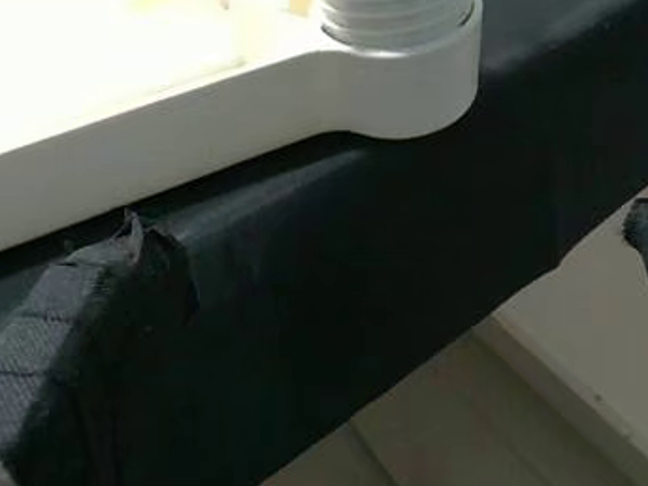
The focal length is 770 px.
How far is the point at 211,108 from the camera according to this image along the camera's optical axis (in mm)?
203

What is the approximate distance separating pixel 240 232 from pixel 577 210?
0.450ft

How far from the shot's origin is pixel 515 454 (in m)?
0.866

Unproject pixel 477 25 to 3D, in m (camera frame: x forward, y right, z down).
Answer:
(0.208, 0.043, -0.061)

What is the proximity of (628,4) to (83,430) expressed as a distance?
23.8cm

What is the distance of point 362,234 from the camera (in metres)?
0.232

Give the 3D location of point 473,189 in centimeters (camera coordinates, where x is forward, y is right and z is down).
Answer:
(24.8, 4.9, -1.8)

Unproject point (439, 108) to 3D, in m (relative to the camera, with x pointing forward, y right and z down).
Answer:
(0.216, 0.033, -0.039)

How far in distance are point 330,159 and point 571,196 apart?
0.107m

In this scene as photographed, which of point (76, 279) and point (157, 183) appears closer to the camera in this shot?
point (76, 279)

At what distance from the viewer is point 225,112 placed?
205 mm

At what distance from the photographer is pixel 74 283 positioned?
0.084 metres

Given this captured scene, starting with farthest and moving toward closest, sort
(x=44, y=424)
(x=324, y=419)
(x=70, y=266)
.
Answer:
1. (x=324, y=419)
2. (x=70, y=266)
3. (x=44, y=424)

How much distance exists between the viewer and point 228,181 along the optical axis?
216mm

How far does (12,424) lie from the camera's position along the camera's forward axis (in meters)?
0.066

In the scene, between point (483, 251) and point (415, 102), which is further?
point (483, 251)

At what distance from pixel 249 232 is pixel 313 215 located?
0.020 m

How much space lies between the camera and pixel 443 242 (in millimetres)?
251

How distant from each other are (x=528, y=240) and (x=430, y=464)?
0.646 metres

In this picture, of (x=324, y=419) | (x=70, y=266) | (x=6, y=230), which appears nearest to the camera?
(x=70, y=266)

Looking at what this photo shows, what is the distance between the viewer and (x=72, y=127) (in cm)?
19.2

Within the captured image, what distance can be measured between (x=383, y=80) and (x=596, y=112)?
0.098m

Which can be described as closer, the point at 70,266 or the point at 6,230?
the point at 70,266
